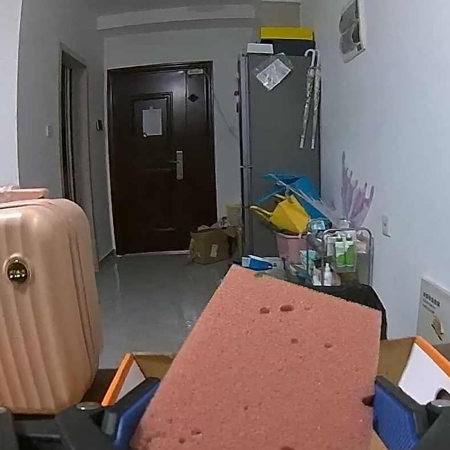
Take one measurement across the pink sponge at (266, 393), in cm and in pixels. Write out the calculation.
Actual size ≈ 6.7 cm
Edges: (172, 364), (371, 426)
Size in the image = √((371 - 172)² + (426 - 364)²) = 208 px
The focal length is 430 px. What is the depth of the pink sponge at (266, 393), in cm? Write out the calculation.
Depth = focal length · actual size / size in the image = 430 · 6.7 / 208 = 13.9 cm
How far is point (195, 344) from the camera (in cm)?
14.4
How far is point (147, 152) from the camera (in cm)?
448.3
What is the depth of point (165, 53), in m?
4.140
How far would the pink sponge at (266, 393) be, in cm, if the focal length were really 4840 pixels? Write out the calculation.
Depth = focal length · actual size / size in the image = 4840 · 6.7 / 208 = 155.9 cm
